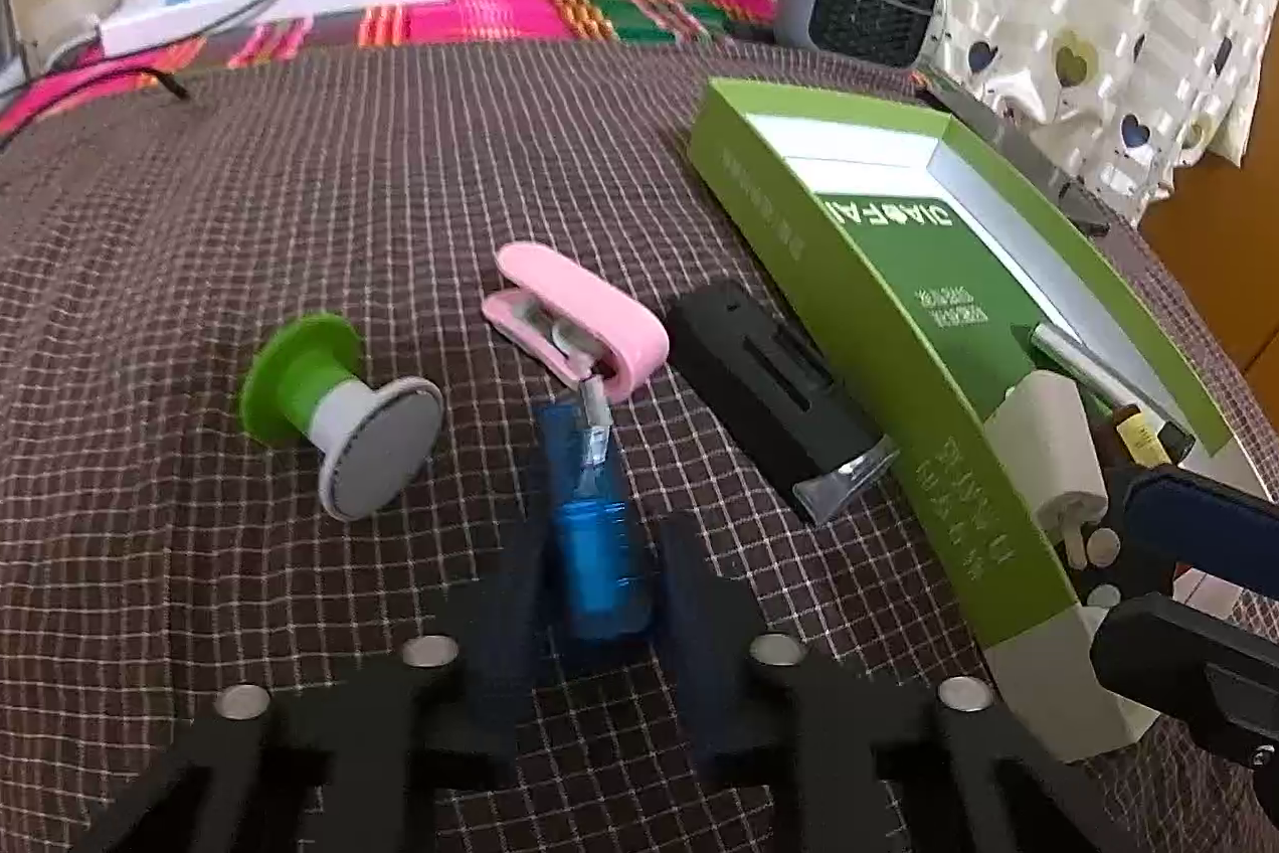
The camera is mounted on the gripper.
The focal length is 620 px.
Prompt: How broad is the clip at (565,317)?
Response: Around 2.5 centimetres

